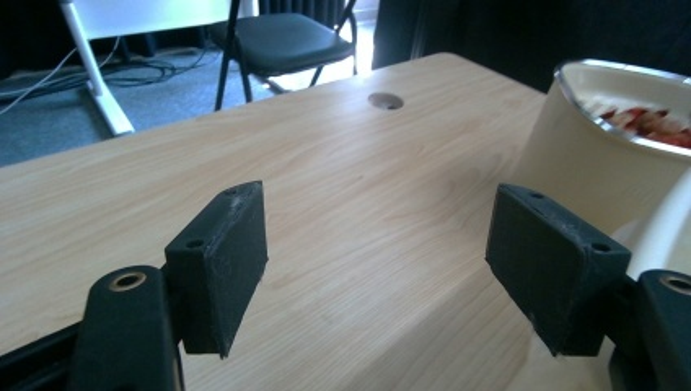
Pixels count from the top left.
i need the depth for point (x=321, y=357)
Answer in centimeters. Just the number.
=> 22.3
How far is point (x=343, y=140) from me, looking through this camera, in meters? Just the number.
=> 0.404
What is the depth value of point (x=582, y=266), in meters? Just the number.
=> 0.068
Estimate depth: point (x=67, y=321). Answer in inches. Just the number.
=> 8.8
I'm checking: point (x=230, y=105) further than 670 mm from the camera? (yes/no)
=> yes
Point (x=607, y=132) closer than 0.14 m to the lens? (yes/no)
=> no
